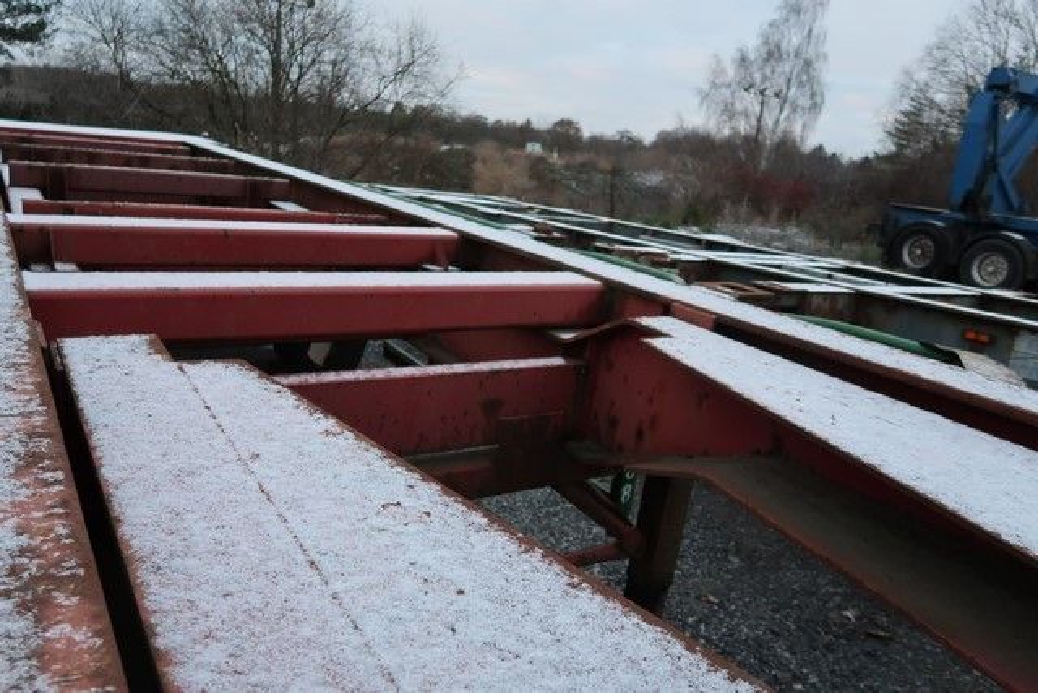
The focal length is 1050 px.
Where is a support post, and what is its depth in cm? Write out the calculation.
Pixel: (659, 541)
Edges: (644, 607), (670, 479)
Size in pixels = sqrt((670 - 644)**2 + (607 - 479)**2) = 131 px
Physical size ~ 48.8 cm
Depth = focal length * physical size / size in pixels = 1050 * 48.8 / 131 = 391.1 cm
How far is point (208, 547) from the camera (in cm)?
196.8
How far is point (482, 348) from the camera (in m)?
4.02
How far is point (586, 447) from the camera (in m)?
3.46
